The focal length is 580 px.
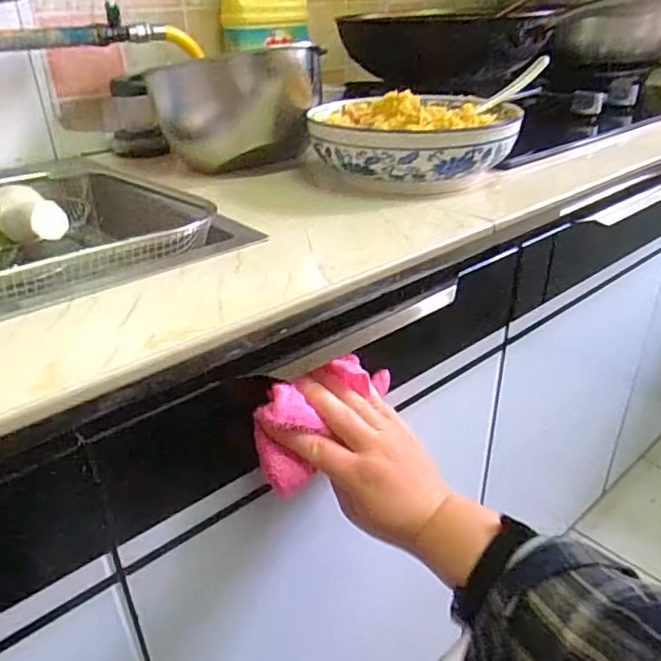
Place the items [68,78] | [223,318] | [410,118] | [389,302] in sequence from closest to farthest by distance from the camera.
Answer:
[223,318]
[389,302]
[410,118]
[68,78]

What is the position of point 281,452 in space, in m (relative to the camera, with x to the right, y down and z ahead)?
(-0.035, 0.087, 0.411)

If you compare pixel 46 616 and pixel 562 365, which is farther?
pixel 562 365

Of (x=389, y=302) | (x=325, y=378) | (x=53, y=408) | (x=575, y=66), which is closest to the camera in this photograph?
(x=53, y=408)

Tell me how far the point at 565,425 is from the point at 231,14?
100.1cm

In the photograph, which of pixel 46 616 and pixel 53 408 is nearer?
pixel 53 408

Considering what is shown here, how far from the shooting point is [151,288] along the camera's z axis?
410 mm

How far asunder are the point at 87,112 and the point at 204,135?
246 millimetres

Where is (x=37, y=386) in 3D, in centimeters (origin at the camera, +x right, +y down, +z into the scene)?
(-15.8, 3.0, 31.0)

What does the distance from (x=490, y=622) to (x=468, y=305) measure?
12.42 inches

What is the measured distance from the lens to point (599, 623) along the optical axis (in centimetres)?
33.1

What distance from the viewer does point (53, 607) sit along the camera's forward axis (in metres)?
0.369

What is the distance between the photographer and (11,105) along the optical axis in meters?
0.749

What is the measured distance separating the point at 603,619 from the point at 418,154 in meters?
0.399

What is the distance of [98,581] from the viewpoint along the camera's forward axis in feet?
1.251

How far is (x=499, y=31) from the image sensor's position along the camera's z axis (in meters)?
0.764

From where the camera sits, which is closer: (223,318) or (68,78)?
(223,318)

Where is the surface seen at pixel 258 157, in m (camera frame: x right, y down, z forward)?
(-0.085, -0.206, 0.690)

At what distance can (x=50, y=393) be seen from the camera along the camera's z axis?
1.007ft

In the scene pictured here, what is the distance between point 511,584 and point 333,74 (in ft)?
3.108

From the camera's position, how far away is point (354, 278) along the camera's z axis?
0.429 metres

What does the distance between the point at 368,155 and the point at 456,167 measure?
0.086 m

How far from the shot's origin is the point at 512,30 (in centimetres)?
74.7
